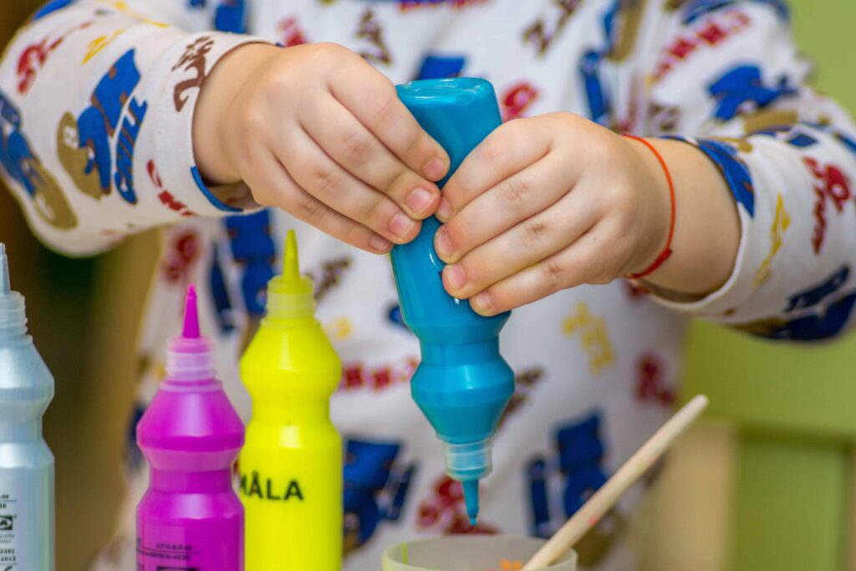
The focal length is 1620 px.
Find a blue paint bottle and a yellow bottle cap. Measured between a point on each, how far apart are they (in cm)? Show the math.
Blue paint bottle: at (450, 321), depth ≈ 65.1 cm
Yellow bottle cap: at (290, 288), depth ≈ 68.3 cm
Offset across the image ≈ 6.8 cm
Depth offset = 68.3 - 65.1 = 3.2 cm
Total distance = √(offset across the image² + depth offset²) = √(6.8² + 3.2²) = 7.5 cm
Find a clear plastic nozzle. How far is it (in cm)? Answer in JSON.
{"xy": [190, 349], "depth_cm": 66.5}
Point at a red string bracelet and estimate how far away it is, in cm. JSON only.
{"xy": [670, 223], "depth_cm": 73.7}
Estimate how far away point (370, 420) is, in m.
0.938
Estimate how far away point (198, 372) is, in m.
0.664
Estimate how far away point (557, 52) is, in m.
0.964
